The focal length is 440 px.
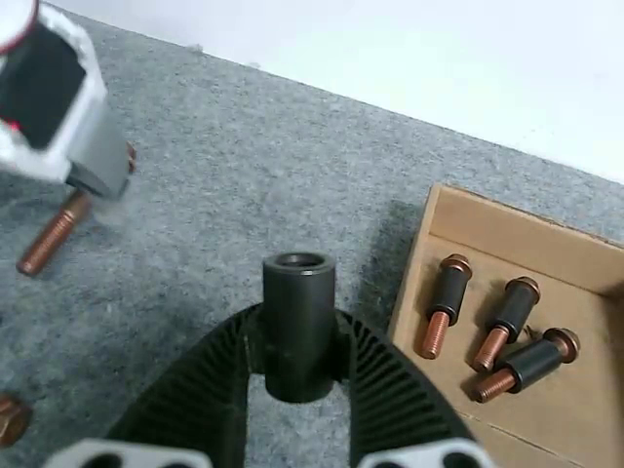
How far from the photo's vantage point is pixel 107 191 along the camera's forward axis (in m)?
0.179

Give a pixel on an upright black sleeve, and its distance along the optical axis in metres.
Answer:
[297, 312], 0.112 metres

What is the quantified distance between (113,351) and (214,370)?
5.25 inches

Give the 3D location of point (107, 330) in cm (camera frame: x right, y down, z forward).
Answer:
(-10.4, 4.6, 21.2)

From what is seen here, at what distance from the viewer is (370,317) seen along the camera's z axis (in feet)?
0.810

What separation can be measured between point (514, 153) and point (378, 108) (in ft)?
0.451

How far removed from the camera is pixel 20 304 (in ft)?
0.697

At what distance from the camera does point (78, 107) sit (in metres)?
0.149

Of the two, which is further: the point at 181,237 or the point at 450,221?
the point at 450,221

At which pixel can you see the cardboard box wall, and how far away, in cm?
(506, 223), 28.5 cm

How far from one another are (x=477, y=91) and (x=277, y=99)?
0.185 meters

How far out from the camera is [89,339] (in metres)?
0.207

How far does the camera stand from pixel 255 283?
0.816ft

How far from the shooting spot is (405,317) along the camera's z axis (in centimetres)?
20.2

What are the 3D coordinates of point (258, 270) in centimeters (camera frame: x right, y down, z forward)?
(-3.8, 2.1, 25.6)

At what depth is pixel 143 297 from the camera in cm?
22.8

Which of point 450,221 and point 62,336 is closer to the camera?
point 62,336

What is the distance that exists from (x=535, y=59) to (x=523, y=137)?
7.3cm

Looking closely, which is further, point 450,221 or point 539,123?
point 539,123
